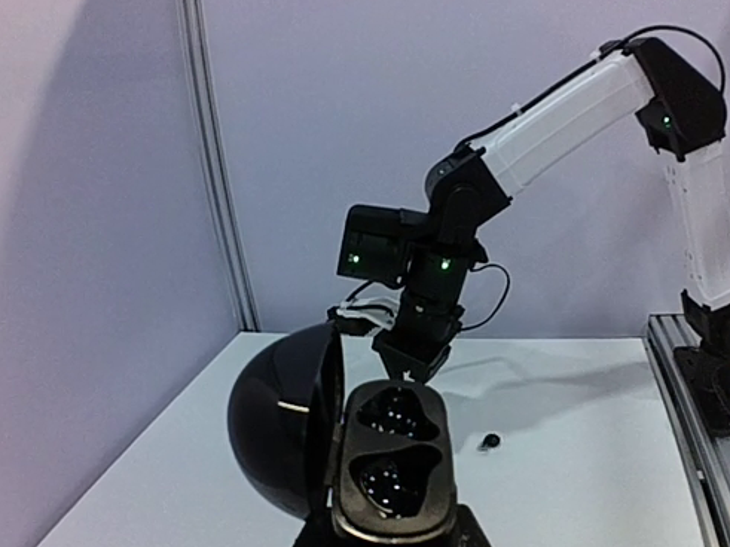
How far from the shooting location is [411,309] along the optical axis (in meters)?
0.499

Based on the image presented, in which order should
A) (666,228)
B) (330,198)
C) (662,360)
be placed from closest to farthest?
(662,360) < (666,228) < (330,198)

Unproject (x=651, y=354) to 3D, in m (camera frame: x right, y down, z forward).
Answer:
(0.426, 0.122, 0.663)

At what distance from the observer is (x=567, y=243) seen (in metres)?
0.755

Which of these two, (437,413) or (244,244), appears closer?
(437,413)

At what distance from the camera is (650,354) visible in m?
0.668

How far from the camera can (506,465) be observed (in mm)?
520

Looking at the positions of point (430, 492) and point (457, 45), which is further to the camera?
point (457, 45)

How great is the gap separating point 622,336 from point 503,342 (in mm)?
223

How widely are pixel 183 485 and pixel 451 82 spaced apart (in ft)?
2.182

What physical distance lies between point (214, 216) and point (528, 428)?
2.086 ft

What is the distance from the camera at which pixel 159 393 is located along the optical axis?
2.373ft

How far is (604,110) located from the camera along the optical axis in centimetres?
40.9

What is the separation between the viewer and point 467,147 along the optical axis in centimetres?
45.1

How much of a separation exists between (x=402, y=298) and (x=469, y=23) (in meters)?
0.442

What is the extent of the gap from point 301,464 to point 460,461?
50.7cm

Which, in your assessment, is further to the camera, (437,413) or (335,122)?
(335,122)

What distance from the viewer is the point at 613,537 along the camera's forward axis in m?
0.398

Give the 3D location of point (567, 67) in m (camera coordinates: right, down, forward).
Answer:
(0.293, -0.301, 0.657)

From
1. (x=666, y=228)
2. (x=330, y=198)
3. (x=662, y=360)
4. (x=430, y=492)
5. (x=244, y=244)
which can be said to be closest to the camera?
(x=430, y=492)

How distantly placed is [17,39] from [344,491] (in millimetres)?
629

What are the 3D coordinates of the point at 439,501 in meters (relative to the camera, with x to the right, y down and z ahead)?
(0.012, 0.038, 0.077)

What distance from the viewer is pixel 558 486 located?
47.6cm
